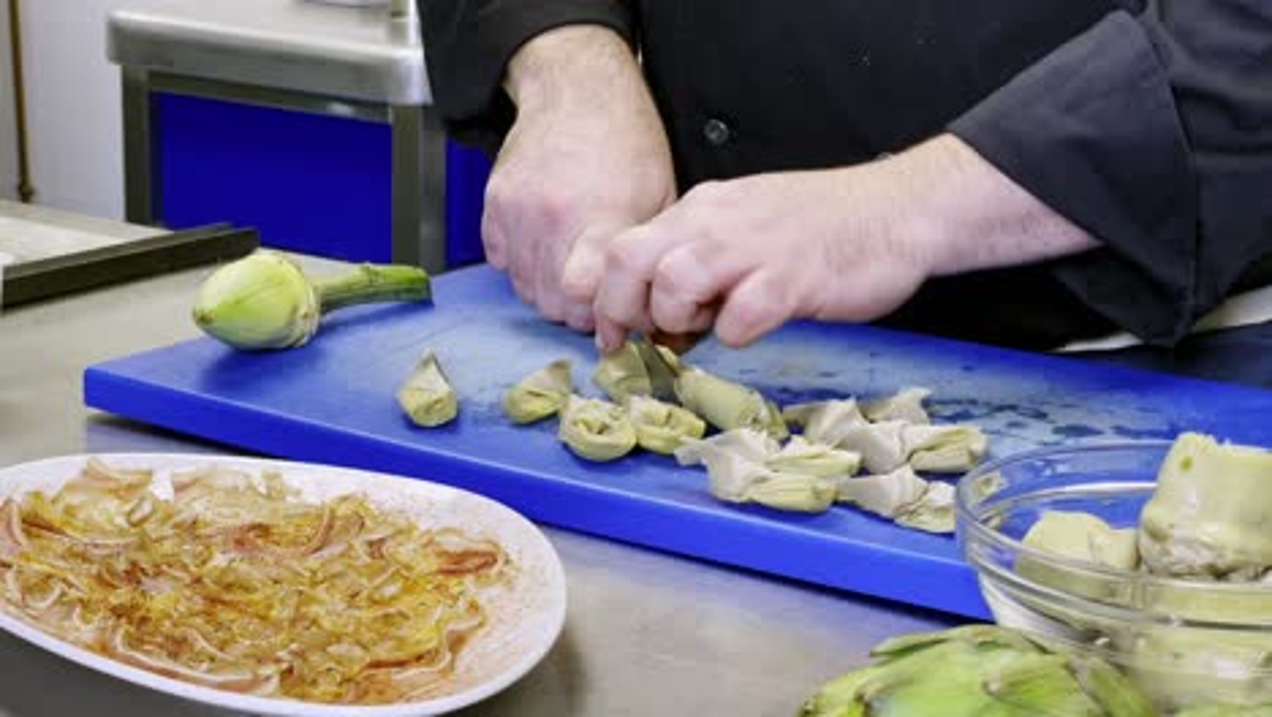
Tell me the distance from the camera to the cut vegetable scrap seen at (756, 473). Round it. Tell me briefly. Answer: Close to 4 feet.
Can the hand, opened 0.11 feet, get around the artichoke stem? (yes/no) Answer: yes
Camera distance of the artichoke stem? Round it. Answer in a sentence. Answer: The camera is 5 feet from the artichoke stem.
